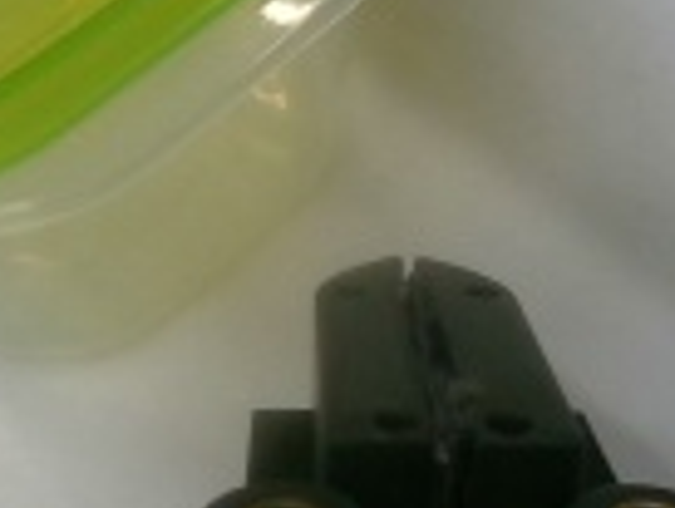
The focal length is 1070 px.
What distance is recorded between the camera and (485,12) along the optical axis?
0.162 meters

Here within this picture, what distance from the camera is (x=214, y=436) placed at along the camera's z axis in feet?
0.429

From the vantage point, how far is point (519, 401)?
81mm

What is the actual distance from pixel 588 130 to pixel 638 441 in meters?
0.045

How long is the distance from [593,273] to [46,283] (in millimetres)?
72

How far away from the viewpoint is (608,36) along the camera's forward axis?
0.158 m

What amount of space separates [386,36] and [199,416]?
65 millimetres

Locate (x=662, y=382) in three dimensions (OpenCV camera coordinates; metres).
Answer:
(0.039, 0.015, 0.129)

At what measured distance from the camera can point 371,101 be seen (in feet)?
0.511

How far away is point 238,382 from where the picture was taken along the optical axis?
0.135 meters

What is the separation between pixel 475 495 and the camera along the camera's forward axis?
2.99 inches

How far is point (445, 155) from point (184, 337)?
0.144ft

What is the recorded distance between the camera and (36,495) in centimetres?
12.9

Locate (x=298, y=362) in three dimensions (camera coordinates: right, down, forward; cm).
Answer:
(-0.5, 1.4, 13.5)

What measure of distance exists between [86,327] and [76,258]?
1.1 centimetres

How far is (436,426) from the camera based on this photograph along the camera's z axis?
0.258ft

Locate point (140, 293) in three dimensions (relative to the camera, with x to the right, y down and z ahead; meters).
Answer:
(-0.026, 0.005, 0.142)
